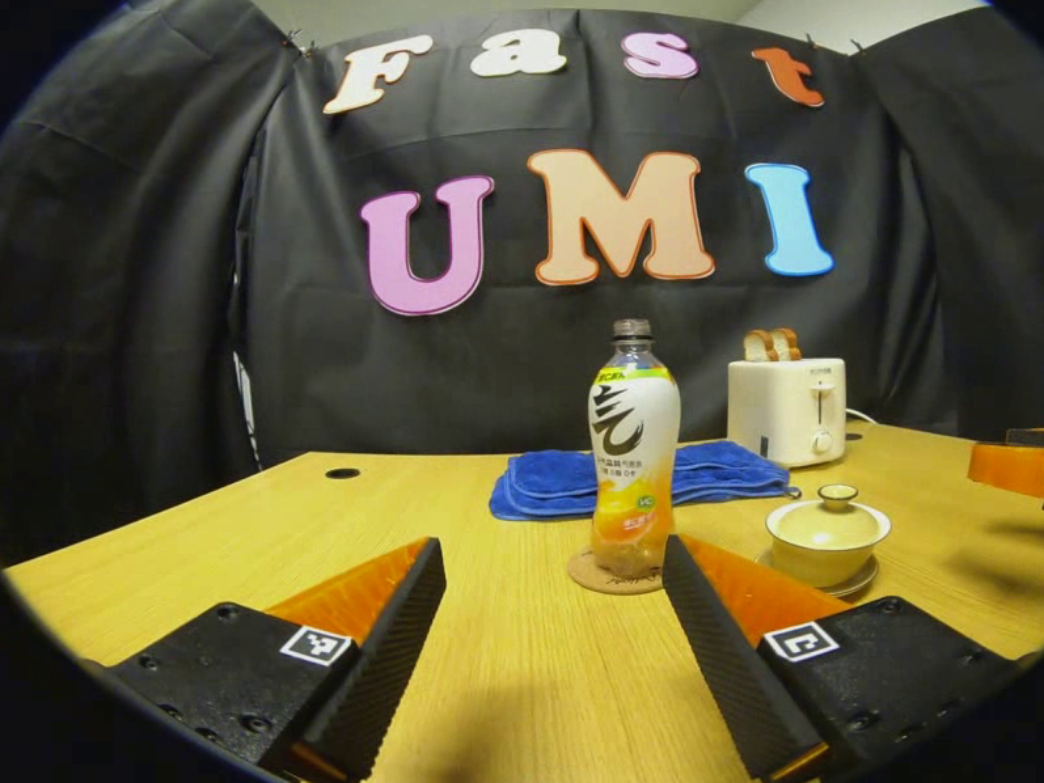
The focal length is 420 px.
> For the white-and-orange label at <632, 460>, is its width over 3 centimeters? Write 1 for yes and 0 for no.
1
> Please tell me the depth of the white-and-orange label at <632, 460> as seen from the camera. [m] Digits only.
0.249
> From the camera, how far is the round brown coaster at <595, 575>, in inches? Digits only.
10.5
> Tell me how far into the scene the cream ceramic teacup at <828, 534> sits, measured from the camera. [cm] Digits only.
19.5
